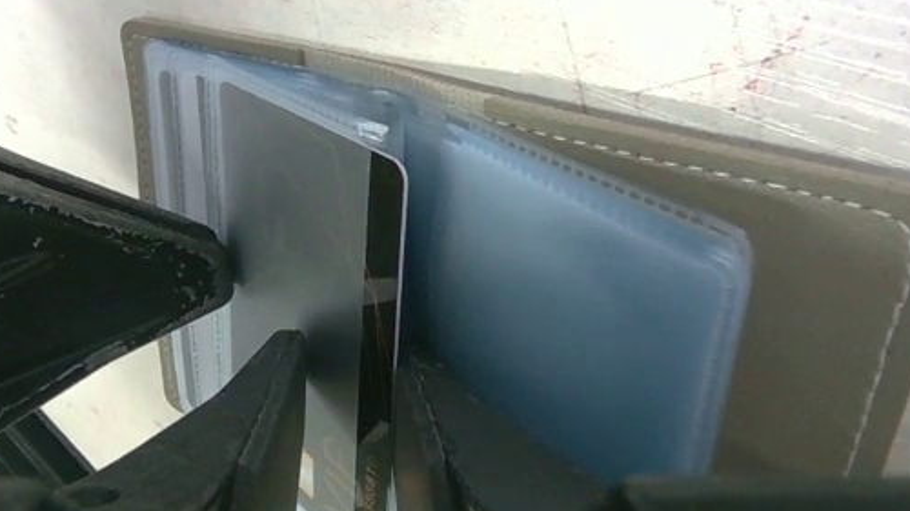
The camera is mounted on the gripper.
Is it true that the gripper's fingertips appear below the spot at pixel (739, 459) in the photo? no
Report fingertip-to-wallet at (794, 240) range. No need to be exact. 8 centimetres
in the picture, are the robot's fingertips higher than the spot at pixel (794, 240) no
